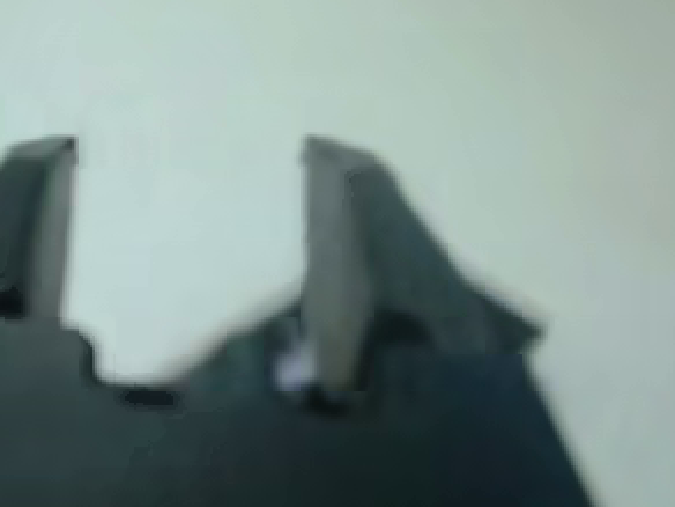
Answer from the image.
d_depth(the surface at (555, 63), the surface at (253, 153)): 14.8 centimetres
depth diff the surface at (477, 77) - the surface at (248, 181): 13.0 centimetres
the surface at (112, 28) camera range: 36.0 centimetres
